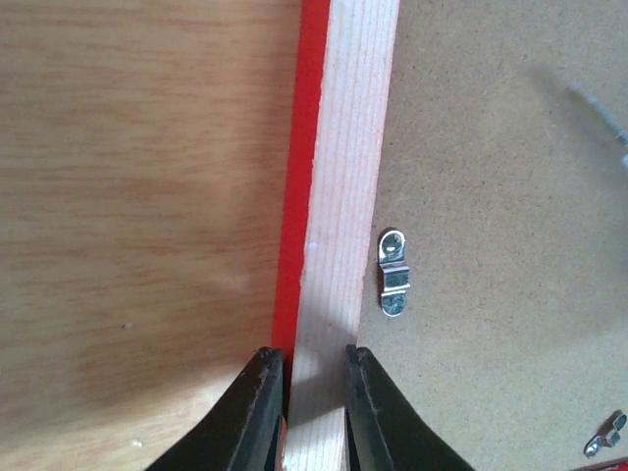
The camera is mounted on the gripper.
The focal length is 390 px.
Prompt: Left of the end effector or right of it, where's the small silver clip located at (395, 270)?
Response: right

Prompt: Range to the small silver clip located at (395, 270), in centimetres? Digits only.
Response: 10.8

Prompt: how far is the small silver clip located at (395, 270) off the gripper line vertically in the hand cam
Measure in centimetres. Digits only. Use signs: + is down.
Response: -1.6

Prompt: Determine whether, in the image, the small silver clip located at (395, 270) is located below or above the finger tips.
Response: above

